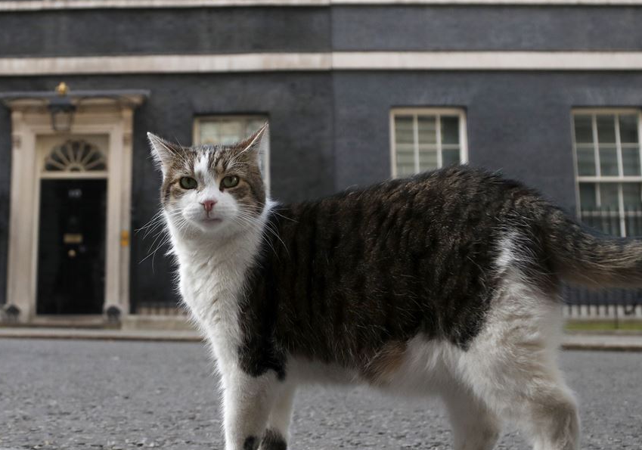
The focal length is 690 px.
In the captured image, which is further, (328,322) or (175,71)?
(175,71)

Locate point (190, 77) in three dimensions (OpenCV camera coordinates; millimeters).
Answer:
(-2573, -2911, 13703)

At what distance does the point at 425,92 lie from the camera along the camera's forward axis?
44.7 ft

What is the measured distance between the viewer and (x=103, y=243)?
13314 millimetres

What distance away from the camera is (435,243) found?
87.3 inches

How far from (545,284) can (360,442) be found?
1.91 m

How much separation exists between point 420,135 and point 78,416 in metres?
10.5

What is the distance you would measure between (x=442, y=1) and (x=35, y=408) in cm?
1168

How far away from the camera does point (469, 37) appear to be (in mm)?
13790

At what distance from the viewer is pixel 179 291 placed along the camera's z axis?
111 inches

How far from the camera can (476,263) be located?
212 centimetres

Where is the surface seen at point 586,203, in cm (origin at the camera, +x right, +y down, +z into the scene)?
(514, -42, 1337)

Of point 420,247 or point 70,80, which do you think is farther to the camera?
point 70,80

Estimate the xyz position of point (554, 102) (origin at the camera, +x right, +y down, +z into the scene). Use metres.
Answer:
(4.58, -2.40, 13.62)

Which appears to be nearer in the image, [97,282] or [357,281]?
[357,281]

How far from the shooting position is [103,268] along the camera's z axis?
13211mm

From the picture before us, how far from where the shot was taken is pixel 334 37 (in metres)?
13.8

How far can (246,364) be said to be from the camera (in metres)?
2.36

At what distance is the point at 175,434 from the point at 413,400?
6.00 ft

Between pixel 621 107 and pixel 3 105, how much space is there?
12156mm

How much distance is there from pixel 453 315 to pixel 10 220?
1276cm
